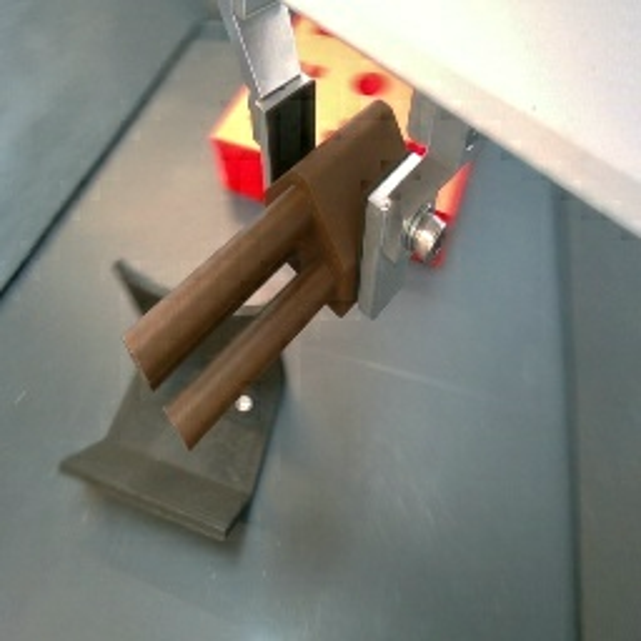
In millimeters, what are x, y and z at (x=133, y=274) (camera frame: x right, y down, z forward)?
(-129, -25, 280)

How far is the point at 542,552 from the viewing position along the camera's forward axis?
9.57 inches

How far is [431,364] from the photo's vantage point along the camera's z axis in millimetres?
307

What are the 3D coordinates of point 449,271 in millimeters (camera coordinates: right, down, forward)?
(121, -33, 348)

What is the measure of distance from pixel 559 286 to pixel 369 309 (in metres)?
0.283

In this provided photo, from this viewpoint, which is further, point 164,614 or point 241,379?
point 164,614

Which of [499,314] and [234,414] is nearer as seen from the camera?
[234,414]

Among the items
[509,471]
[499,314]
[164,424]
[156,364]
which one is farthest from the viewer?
[499,314]

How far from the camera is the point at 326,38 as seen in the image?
448 millimetres

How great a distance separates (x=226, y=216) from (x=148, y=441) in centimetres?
18.7

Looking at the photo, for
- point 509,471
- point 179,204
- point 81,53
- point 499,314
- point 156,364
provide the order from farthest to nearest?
point 81,53, point 179,204, point 499,314, point 509,471, point 156,364

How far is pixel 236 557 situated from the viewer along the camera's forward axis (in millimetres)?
254

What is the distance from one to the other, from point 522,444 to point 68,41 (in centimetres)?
56.4

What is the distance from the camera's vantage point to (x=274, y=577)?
0.811ft

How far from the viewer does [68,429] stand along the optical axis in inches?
11.89

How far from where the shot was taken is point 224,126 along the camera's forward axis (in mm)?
383

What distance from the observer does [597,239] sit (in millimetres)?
321

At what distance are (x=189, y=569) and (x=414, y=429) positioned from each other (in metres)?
0.170

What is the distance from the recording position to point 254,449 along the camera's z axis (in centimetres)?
27.9

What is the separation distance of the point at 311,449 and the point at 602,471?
0.188m

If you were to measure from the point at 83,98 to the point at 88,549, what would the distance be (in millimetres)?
382

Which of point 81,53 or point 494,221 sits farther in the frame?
point 81,53

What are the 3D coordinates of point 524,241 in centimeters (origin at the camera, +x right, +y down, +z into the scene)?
(19.5, -5.4, 35.8)
